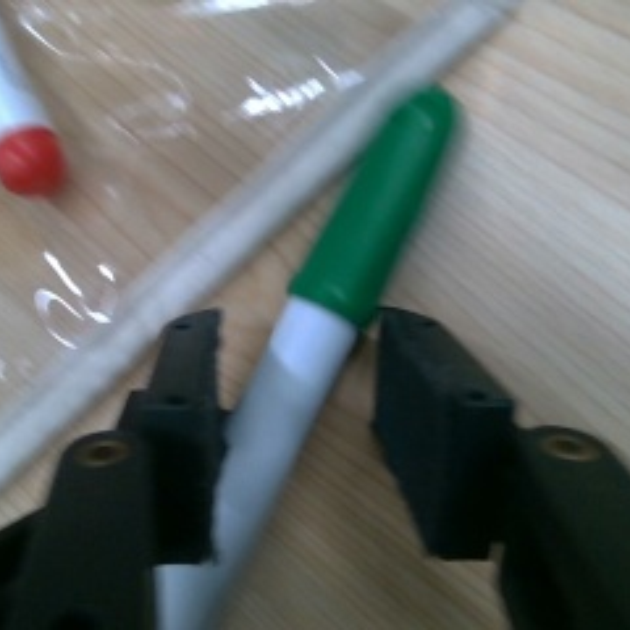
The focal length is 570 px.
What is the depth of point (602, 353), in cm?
10.7
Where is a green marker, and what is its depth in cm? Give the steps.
Pixel: (353, 263)
Endpoints: (270, 343), (333, 375)
Apparent size = sqrt((333 - 270)**2 + (375 - 343)**2) = 71 px
Actual size ~ 1.3 cm
Distance = focal length * actual size / apparent size = 570 * 1.3 / 71 = 10.4 cm
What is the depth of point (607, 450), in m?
0.066
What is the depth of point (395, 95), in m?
0.115
